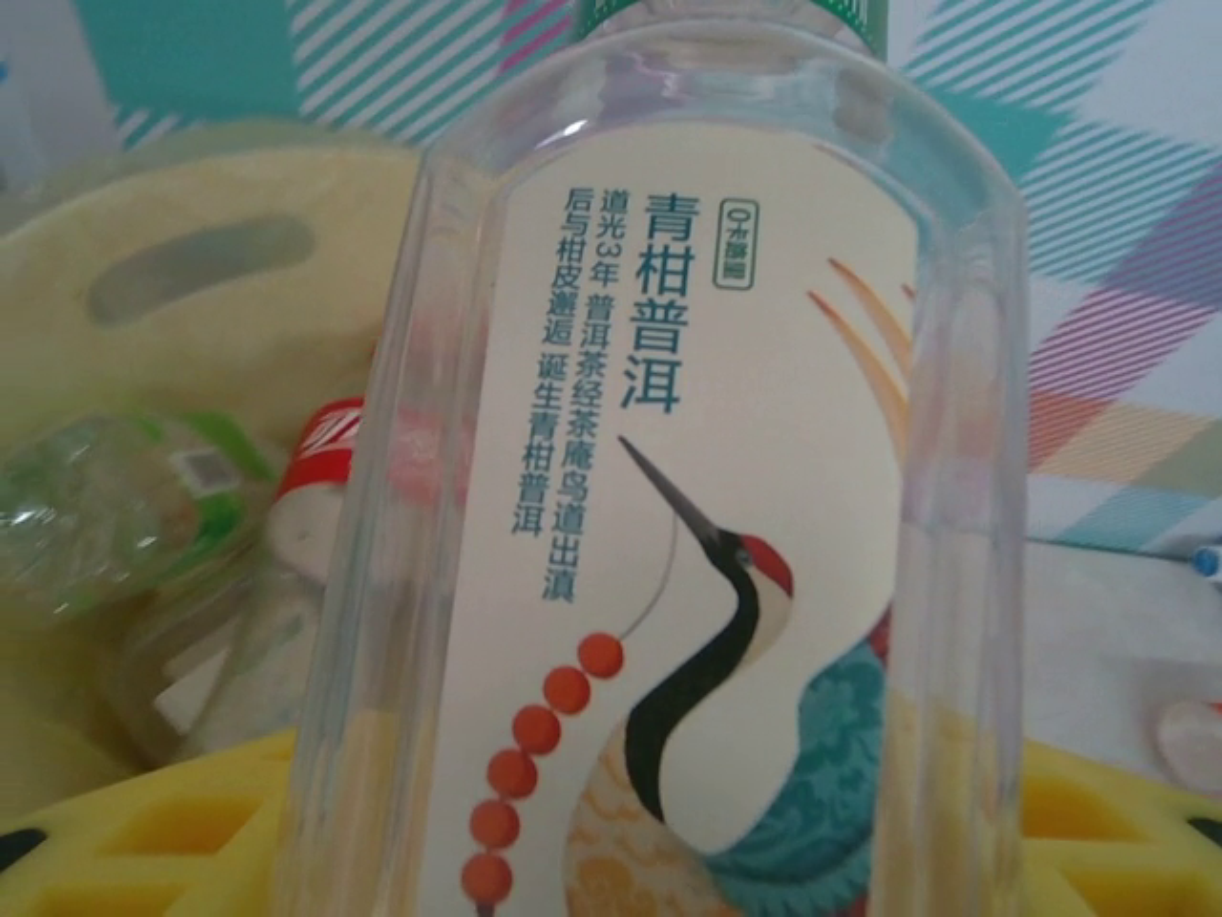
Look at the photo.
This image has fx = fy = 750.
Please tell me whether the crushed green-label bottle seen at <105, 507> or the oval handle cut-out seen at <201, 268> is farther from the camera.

The oval handle cut-out.

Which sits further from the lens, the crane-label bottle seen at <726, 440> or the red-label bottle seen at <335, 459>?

The red-label bottle.

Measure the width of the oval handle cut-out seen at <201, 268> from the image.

22 millimeters.

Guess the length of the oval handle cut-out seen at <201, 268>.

83 millimeters.

